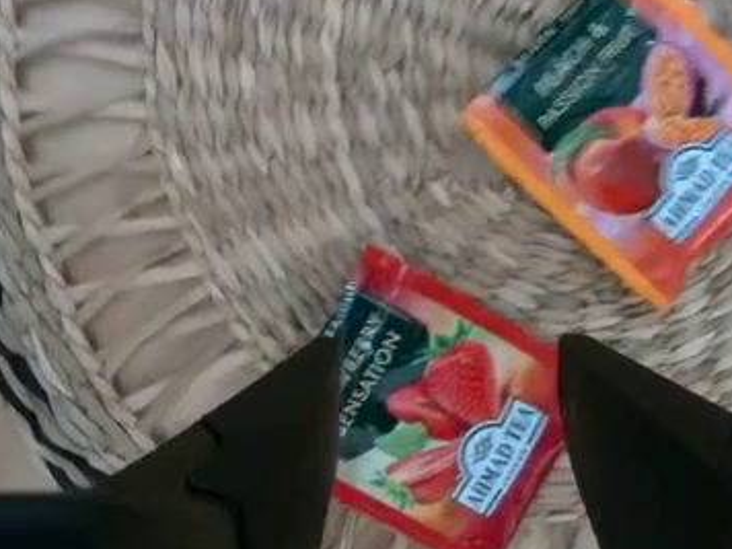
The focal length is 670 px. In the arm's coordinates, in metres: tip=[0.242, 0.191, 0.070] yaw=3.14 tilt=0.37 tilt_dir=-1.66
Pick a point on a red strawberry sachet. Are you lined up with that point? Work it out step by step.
Red strawberry sachet: pixel (451, 424)
Going straight down, the gripper lands at: (425, 331)
Offset right in the picture: about 0.007 m
Offset up in the picture: about -0.025 m
Picture right, in the arm's axes = (cos(yaw), sin(yaw)) = (cos(3.14), sin(3.14)) = (-1.000, 0.002)
Picture up, in the arm's axes = (-sin(yaw), cos(yaw)) = (-0.002, -1.000)
Move = offset right * picture right + offset up * picture up = 0.007 * (-1.000, 0.002) + (-0.025) * (-0.002, -1.000) = (-0.007, 0.025) m
Target = tip + move = (0.242, 0.191) + (-0.007, 0.025) = (0.235, 0.216) m
Distance to move = sqrt((-0.007)^2 + 0.025^2) = 0.026 m
Lined up (within 0.02 m)? 0.026 >= 0.02, so no
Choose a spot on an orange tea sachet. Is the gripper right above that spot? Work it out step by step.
Orange tea sachet: pixel (628, 120)
Going straight down, the gripper lands at: (425, 331)
Offset right in the picture: about 0.052 m
Offset up in the picture: about 0.053 m
Picture right, in the arm's axes = (cos(yaw), sin(yaw)) = (cos(3.14), sin(3.14)) = (-1.000, 0.002)
Picture up, in the arm's axes = (-sin(yaw), cos(yaw)) = (-0.002, -1.000)
Move = offset right * picture right + offset up * picture up = 0.052 * (-1.000, 0.002) + 0.053 * (-0.002, -1.000) = (-0.052, -0.053) m
Target = tip + move = (0.242, 0.191) + (-0.052, -0.053) = (0.190, 0.138) m
Distance to move = sqrt((-0.052)^2 + (-0.053)^2) = 0.074 m
Lined up (within 0.02 m)? 0.074 >= 0.02, so no
